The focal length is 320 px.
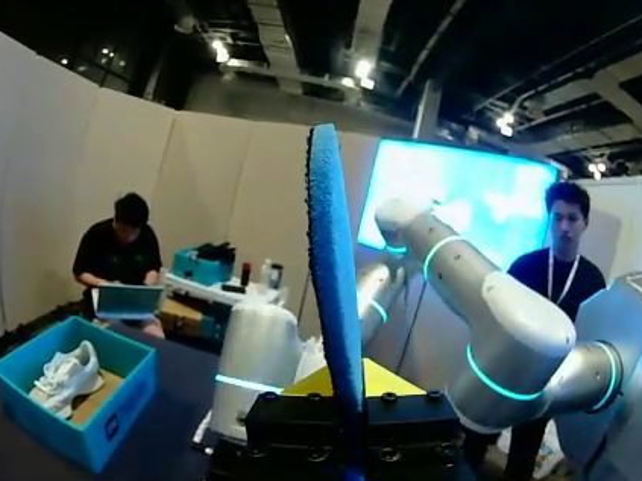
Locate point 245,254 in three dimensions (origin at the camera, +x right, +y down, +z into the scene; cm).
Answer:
(-58.5, 10.5, 242.5)

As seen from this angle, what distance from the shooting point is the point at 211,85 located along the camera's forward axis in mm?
6401

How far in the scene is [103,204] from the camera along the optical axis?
2205 mm

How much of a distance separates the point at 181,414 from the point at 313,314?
5.505ft

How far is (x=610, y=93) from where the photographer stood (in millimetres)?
3119

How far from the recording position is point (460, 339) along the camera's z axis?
210.0 centimetres

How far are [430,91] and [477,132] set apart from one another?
5.241ft

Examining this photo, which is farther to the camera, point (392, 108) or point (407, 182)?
point (392, 108)

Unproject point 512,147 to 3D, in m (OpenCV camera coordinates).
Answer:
(4.010, -1.984, 5.732)

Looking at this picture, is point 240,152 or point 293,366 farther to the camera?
point 240,152

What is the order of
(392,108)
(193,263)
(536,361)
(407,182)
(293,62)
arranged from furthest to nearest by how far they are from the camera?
(392,108) > (293,62) > (193,263) > (407,182) > (536,361)

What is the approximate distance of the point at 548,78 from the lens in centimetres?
367.6

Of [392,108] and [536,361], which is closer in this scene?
[536,361]

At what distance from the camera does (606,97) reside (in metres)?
3.270

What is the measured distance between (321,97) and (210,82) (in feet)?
8.582

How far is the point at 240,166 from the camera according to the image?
242.2cm

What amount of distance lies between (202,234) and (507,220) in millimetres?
2179

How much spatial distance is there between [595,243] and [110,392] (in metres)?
3.046

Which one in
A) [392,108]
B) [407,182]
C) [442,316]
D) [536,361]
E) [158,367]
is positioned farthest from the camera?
[392,108]

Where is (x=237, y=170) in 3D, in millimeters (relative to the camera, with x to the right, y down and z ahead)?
(-662, -543, 2427)

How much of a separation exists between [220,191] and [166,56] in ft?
16.443

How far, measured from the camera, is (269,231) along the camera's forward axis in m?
2.382

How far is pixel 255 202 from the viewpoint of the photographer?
2400 millimetres
